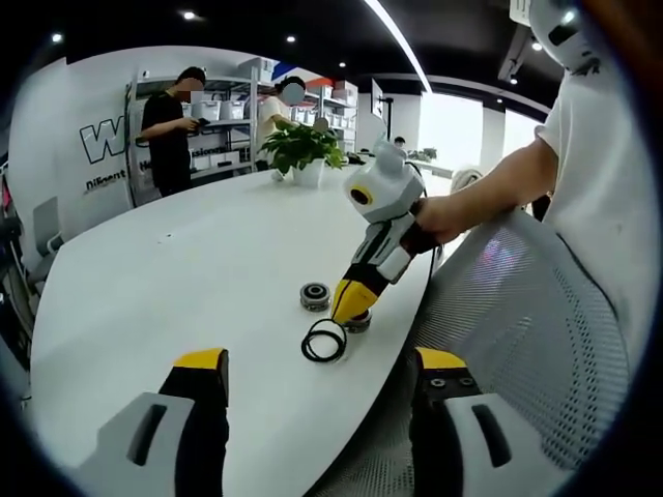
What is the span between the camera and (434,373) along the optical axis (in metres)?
0.08

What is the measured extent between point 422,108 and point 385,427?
243.31 inches

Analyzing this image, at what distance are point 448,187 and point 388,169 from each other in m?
1.25

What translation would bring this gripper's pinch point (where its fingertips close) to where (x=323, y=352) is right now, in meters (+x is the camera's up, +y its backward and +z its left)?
(-0.055, -0.114, 0.009)

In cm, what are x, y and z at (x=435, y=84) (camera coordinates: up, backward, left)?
(415.4, -373.2, -265.7)

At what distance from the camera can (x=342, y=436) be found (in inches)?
5.64

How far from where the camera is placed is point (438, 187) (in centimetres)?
116.6

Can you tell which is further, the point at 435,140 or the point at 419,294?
the point at 435,140

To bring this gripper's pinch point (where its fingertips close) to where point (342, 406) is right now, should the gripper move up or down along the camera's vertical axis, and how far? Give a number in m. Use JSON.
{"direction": "down", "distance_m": 0.089}

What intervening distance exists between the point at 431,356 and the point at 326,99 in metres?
4.35

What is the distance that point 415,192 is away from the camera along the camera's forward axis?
0.22 meters

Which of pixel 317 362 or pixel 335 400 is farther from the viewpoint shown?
pixel 317 362

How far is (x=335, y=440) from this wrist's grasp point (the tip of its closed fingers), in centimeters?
11.0

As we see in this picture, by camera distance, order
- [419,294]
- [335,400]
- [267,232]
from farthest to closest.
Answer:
[267,232]
[419,294]
[335,400]

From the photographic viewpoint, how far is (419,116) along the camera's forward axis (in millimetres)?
4486

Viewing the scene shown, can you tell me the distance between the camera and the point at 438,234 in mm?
245

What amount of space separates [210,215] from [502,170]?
2.397 ft

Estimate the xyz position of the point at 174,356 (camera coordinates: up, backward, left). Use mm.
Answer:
(-127, -195, 186)

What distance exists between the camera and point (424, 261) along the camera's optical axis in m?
0.41

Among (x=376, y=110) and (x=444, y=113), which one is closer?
(x=376, y=110)

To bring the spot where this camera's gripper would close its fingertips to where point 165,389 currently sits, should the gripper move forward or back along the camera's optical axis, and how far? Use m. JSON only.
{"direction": "back", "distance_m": 0.060}

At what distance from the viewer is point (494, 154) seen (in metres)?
3.84

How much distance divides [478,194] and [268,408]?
0.35m

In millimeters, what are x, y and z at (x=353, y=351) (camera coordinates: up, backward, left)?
(-114, -232, -29)

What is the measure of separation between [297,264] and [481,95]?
6.07m

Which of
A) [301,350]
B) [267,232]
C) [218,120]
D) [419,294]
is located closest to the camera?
[301,350]

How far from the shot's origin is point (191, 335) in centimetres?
22.8
